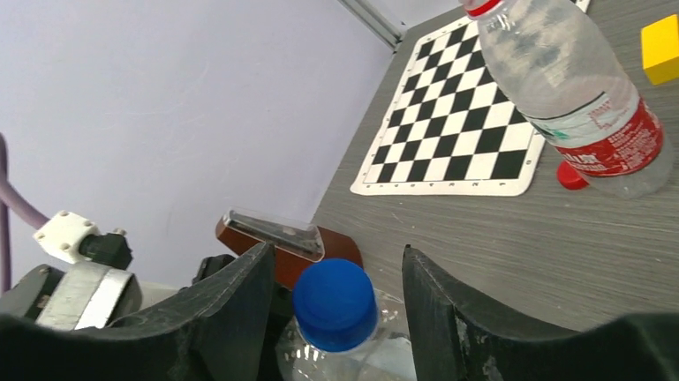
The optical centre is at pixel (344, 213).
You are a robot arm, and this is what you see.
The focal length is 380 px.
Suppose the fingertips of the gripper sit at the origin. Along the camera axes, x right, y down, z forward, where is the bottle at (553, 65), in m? (0.126, -0.103, 0.072)
